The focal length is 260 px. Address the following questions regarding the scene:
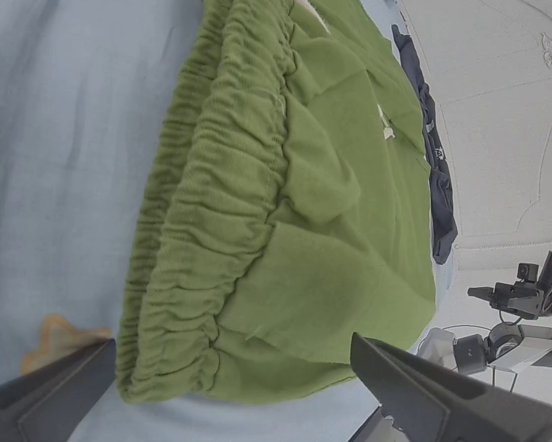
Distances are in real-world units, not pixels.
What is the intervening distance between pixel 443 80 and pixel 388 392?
3.855ft

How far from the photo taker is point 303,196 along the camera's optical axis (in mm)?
79

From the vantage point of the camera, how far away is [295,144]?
8.0 centimetres

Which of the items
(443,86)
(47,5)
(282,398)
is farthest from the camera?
(443,86)

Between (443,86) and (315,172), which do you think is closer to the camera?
(315,172)

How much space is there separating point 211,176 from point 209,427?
0.332ft

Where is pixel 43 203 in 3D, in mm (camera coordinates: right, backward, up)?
(-64, -54, 5)

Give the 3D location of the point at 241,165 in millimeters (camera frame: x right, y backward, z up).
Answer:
(-9, -66, 15)

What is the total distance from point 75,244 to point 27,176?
0.95 inches

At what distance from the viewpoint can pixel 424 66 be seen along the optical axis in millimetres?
911

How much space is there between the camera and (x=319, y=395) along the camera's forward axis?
148 millimetres

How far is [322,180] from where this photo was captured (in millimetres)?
83

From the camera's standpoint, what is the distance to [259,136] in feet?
0.23

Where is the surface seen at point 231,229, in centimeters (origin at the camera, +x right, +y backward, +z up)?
(-1.2, -6.7, -0.2)

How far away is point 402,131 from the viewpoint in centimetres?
29.4

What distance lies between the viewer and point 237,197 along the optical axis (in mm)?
66

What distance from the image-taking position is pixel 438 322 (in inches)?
27.21

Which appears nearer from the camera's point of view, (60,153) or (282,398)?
(60,153)

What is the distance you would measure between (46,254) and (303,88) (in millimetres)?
103

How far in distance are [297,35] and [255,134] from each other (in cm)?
5.9

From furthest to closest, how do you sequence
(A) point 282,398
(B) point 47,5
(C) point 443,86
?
(C) point 443,86
(A) point 282,398
(B) point 47,5

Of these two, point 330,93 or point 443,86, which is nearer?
point 330,93

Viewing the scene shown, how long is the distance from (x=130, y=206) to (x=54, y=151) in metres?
0.03
